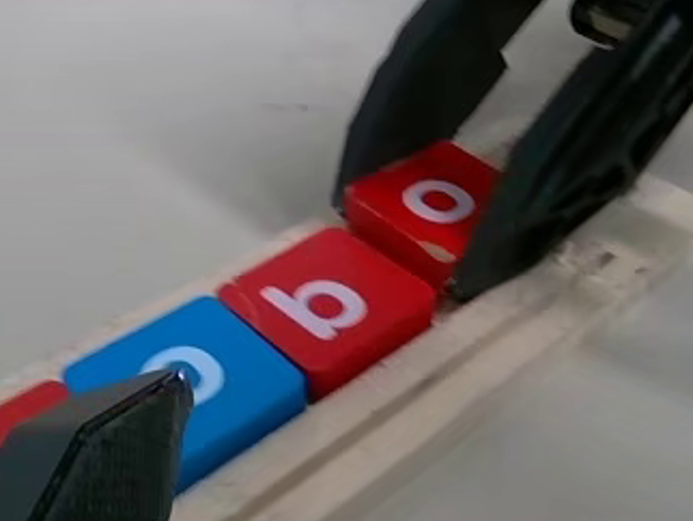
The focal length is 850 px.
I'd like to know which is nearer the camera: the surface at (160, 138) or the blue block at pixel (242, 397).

The blue block at pixel (242, 397).

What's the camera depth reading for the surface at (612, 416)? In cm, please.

14.8 cm.

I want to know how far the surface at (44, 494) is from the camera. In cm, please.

6.9 cm.

